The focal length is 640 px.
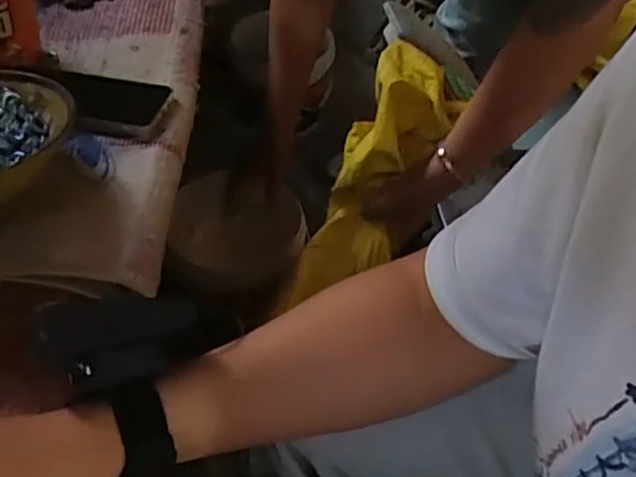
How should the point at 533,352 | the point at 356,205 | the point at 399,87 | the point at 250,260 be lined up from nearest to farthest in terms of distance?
the point at 533,352 → the point at 399,87 → the point at 356,205 → the point at 250,260

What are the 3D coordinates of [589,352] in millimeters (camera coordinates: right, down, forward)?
(112, 47, 276)

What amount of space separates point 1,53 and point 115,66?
10.5 cm

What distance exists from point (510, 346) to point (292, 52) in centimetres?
68.5

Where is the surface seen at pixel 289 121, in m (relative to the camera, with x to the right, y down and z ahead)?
(-0.062, -0.239, 1.292)

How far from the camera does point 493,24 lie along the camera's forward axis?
0.925m

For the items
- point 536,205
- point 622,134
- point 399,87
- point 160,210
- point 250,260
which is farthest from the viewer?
point 250,260

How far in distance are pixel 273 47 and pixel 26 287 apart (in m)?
0.565

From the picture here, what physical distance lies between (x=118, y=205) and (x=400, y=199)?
12.79 inches

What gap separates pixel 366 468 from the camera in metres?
0.423

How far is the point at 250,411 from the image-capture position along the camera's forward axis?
1.017 feet

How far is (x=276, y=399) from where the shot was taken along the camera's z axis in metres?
0.315

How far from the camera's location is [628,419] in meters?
0.264

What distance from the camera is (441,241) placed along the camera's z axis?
34.7 centimetres

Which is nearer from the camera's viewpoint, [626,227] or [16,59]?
[626,227]

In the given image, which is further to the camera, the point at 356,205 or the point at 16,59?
the point at 356,205

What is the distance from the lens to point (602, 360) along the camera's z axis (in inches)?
10.64

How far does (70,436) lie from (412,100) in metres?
0.499

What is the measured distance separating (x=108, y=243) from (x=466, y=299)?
0.261 m

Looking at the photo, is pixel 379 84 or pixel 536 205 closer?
pixel 536 205

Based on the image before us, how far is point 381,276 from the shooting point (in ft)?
1.180

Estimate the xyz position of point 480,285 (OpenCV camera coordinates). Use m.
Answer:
(0.076, 0.022, 0.309)

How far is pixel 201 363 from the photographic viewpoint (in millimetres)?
309
